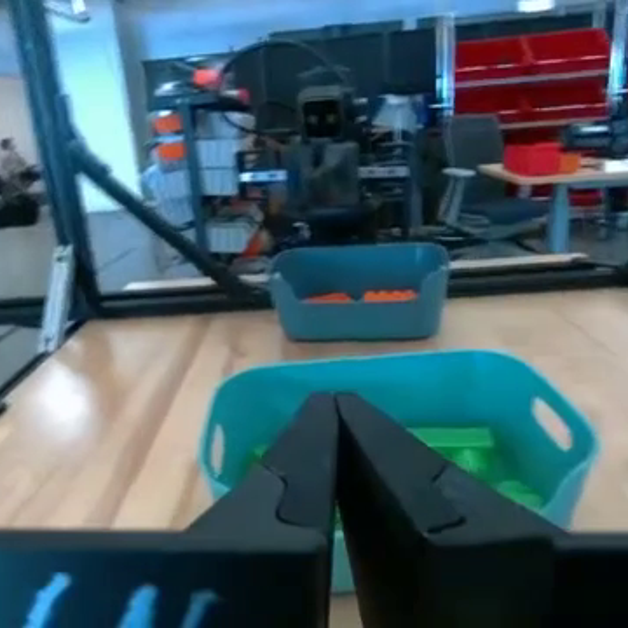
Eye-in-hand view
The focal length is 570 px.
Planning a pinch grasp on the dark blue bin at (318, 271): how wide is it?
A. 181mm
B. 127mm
A. 181mm
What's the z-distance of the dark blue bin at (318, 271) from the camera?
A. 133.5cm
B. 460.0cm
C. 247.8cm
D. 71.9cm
D. 71.9cm
